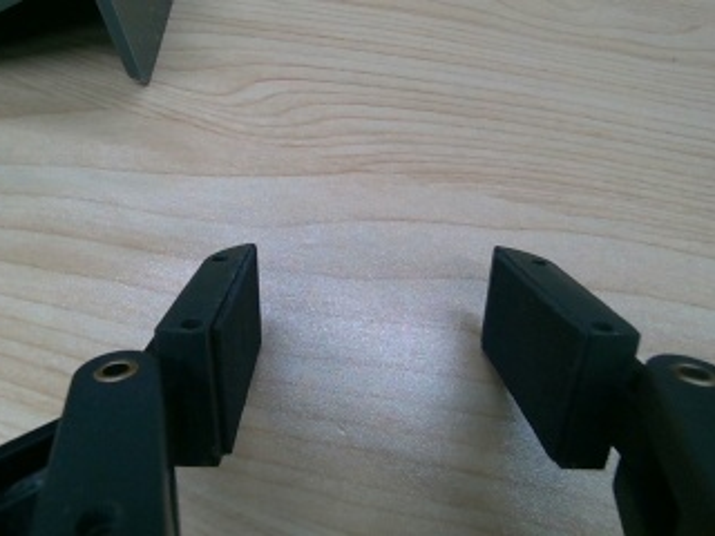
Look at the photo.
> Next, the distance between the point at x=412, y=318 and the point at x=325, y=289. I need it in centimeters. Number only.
2
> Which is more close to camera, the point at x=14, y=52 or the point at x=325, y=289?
point at x=325, y=289
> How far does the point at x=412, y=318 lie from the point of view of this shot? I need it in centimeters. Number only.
11
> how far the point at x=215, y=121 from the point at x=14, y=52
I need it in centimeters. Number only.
7
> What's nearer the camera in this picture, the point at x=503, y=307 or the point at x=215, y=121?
point at x=503, y=307
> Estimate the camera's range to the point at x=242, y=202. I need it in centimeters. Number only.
13
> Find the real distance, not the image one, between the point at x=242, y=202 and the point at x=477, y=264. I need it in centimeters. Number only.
6
